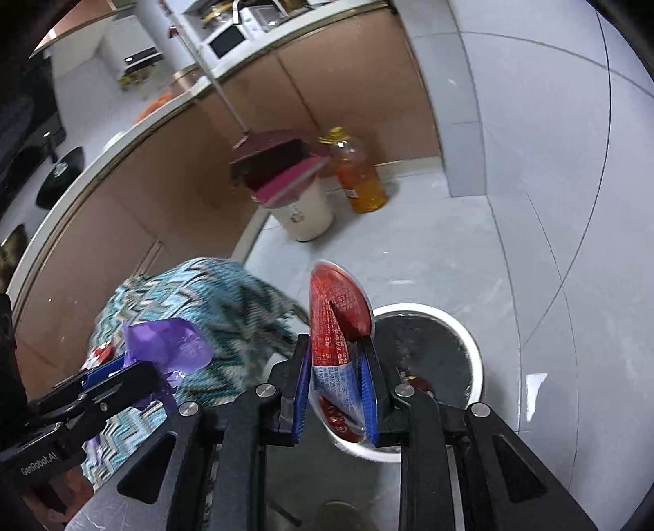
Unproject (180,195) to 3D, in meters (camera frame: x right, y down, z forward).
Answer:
(-0.591, -0.325, 0.812)

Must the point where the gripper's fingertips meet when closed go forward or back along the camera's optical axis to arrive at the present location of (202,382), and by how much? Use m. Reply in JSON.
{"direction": "forward", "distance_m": 0.111}

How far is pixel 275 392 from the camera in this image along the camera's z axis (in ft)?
0.247

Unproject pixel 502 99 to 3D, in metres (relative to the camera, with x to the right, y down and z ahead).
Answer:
(0.342, -0.362, 0.322)

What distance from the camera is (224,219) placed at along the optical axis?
1030mm

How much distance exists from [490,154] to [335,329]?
30.00 inches

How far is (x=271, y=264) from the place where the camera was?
1.039 metres

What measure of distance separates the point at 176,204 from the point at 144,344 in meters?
0.923

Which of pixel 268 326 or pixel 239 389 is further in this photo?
pixel 268 326

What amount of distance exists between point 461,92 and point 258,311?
0.768 m

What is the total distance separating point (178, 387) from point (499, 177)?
2.652 ft

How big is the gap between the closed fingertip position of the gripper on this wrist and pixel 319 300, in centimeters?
2.9

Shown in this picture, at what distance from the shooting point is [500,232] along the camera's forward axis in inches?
25.50

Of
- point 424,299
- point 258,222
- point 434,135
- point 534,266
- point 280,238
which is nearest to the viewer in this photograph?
point 534,266

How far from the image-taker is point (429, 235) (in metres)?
0.788

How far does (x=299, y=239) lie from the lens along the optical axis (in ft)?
3.321

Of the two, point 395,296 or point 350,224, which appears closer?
point 395,296

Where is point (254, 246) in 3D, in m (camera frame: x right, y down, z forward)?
(-0.381, -0.157, 1.182)

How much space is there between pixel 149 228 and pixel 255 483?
3.056 feet

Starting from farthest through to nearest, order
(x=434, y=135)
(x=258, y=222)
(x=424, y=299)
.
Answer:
1. (x=258, y=222)
2. (x=434, y=135)
3. (x=424, y=299)

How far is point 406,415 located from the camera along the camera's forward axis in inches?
2.78

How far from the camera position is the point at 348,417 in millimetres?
107

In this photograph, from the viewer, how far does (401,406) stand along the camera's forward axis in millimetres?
73

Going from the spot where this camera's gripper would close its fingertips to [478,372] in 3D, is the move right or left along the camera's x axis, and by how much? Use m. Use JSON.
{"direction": "right", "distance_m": 0.193}

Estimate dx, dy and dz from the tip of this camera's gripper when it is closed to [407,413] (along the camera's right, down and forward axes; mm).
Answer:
(23, 7, -59)

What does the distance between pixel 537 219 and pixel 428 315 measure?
0.272 m

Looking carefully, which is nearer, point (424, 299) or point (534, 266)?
point (534, 266)
